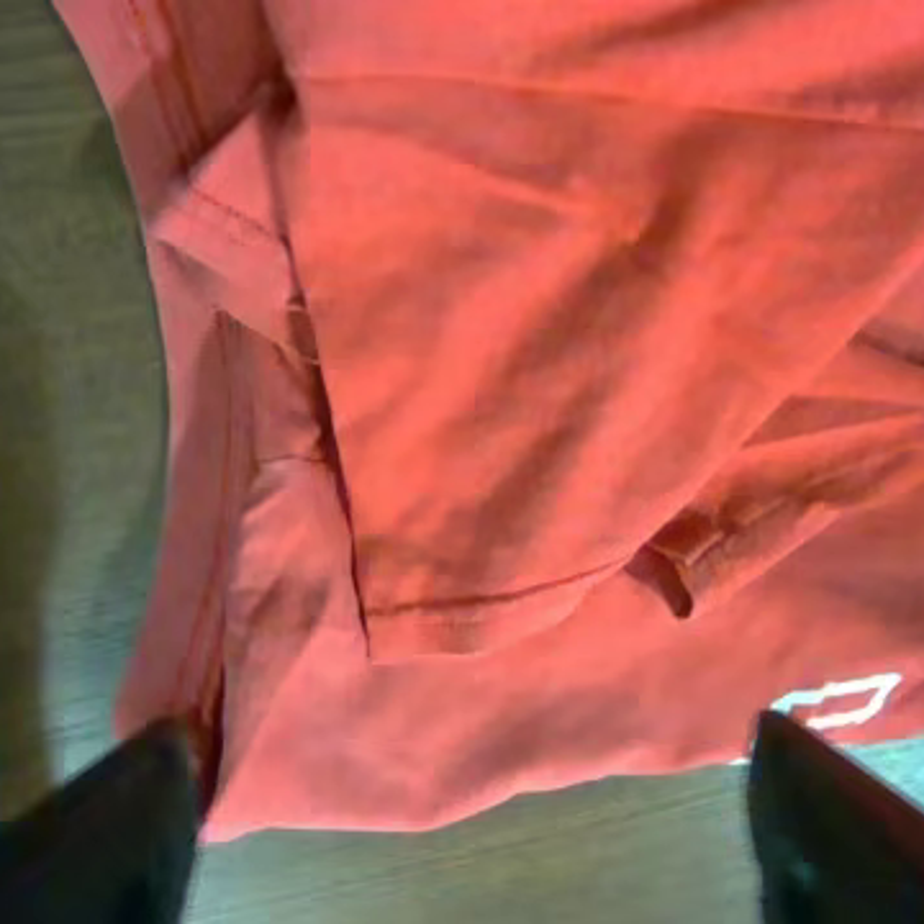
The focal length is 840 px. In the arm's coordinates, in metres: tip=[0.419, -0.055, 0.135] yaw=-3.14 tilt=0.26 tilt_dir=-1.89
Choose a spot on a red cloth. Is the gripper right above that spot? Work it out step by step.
Red cloth: at (727, 322)
Going straight down, the gripper lands at: (432, 489)
Offset right in the picture ≈ 0.078 m
Offset up in the picture ≈ 0.046 m
Picture right, in the arm's axes = (cos(yaw), sin(yaw)) = (cos(-3.14), sin(-3.14)) = (-1.000, -0.002)
Picture up, in the arm's axes = (-sin(yaw), cos(yaw)) = (0.002, -1.000)
Move = offset right × picture right + offset up × picture up = 0.078 × (-1.000, -0.002) + 0.046 × (0.002, -1.000) = (-0.078, -0.046) m
Target = tip + move = (0.419, -0.055) + (-0.078, -0.046) = (0.341, -0.101) m
Distance to move = √((-0.078)² + (-0.046)²) = 0.091 m
Lined up (within 0.02 m)? 0.091 ≥ 0.02, so no
